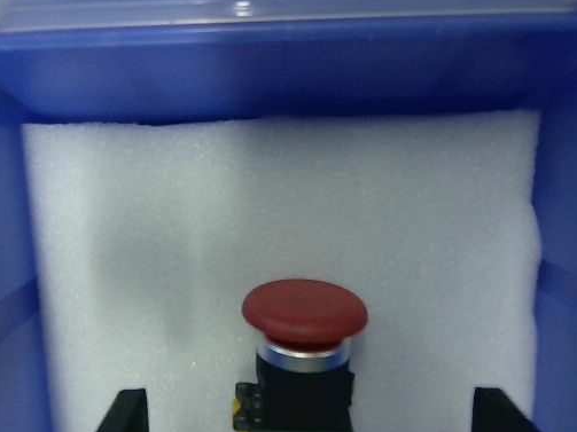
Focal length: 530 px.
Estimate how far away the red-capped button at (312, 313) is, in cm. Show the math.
Physical size ≈ 3.7 cm
Edge pixels: (243, 313), (366, 313)
Size in the image = 366 − 243 = 123 px
Depth = focal length × physical size / size in the image = 530 × 3.7 / 123 = 15.9 cm
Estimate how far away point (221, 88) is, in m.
0.160
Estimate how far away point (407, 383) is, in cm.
18.9
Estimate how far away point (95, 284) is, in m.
0.181
